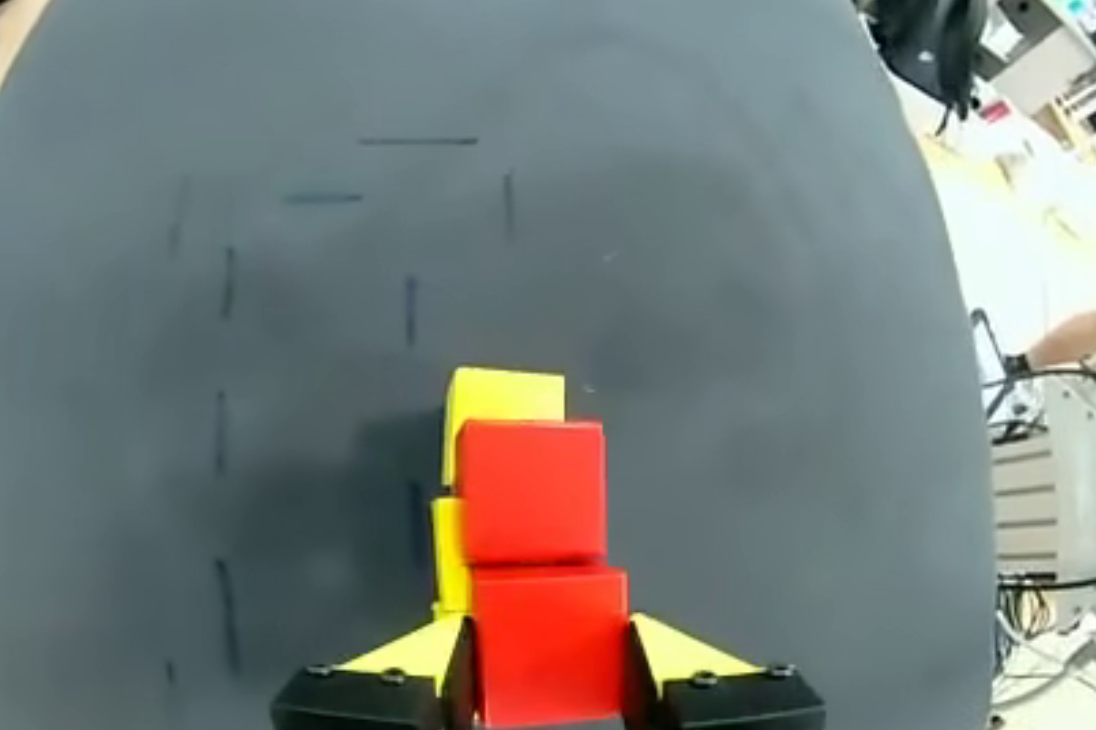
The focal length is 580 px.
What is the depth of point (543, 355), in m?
0.25
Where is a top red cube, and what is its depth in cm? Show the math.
Pixel: (530, 486)
Edges: (459, 494), (603, 490)
Size in the image = sqrt((603 - 459)^2 + (494 - 490)^2) = 144 px
Physical size ≈ 2.9 cm
Depth = focal length * physical size / size in the image = 580 * 2.9 / 144 = 11.7 cm
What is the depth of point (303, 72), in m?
0.25
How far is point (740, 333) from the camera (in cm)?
28.1
